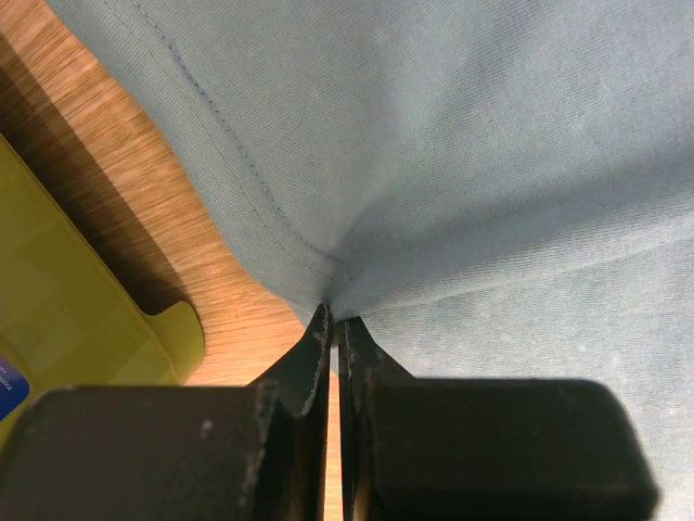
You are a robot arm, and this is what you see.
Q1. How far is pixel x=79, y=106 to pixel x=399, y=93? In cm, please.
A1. Straight line: 11.1 cm.

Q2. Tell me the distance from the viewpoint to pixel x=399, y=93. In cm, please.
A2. 10.9 cm or so.

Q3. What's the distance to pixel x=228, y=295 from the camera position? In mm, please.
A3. About 176 mm from the camera.

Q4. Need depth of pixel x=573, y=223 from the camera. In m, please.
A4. Estimated at 0.111 m.

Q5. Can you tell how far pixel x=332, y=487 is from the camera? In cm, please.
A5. It's roughly 9.0 cm from the lens.

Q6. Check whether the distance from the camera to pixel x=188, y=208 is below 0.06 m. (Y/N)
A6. N

